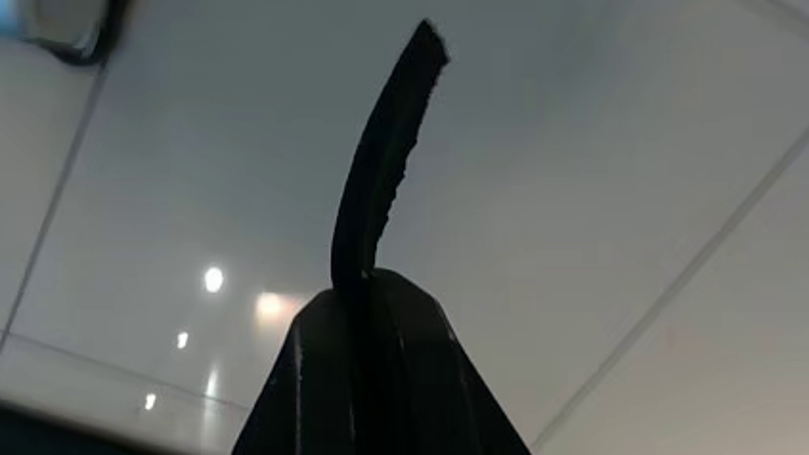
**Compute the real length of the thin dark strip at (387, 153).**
It's 0.038 m long.

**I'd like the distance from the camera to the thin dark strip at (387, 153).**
Roughly 0.098 m from the viewpoint.

